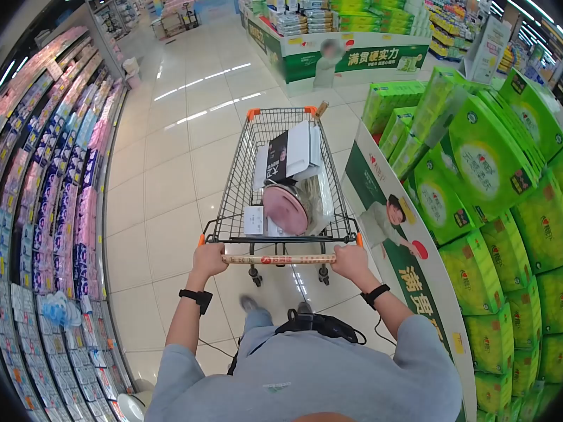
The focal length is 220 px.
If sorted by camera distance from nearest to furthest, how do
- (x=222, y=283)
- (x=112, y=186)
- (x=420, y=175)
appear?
(x=420, y=175), (x=222, y=283), (x=112, y=186)

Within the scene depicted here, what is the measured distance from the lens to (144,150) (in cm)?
209.5

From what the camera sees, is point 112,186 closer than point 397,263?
No

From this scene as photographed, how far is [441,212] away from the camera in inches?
27.48

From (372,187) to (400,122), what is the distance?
1.728ft

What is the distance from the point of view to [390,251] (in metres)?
1.231

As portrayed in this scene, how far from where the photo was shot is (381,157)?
3.213ft

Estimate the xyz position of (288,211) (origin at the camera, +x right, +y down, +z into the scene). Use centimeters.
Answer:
(3.3, 0.3, 110.2)

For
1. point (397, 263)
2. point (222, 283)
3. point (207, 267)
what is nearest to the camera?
point (207, 267)

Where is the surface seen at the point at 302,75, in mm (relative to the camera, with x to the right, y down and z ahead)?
(221, -1462, 2004)

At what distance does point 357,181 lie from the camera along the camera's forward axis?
1.395 m

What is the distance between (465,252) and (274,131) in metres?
1.212

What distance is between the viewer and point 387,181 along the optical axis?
3.295 ft

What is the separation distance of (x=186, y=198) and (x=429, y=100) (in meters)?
1.878

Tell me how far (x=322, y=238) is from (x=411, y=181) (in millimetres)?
531

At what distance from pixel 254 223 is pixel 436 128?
3.017 feet

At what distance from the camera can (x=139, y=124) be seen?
87.38 inches

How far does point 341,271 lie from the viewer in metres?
0.536

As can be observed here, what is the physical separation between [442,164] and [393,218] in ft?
1.658

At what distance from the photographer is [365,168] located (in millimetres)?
1222

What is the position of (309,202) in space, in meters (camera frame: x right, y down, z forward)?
(0.138, -0.045, 1.077)

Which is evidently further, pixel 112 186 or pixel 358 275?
pixel 112 186

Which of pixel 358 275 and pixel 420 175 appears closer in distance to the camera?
pixel 358 275
